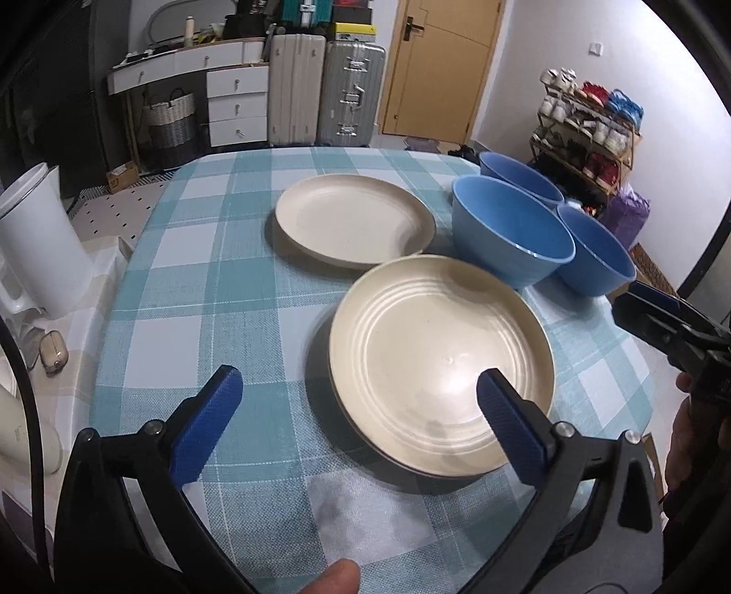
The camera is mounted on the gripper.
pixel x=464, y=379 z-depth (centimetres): 24.6
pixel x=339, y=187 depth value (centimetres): 45.6
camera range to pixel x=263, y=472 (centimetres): 17.4
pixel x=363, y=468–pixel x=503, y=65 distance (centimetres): 339.4
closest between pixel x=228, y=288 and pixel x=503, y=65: pixel x=228, y=288
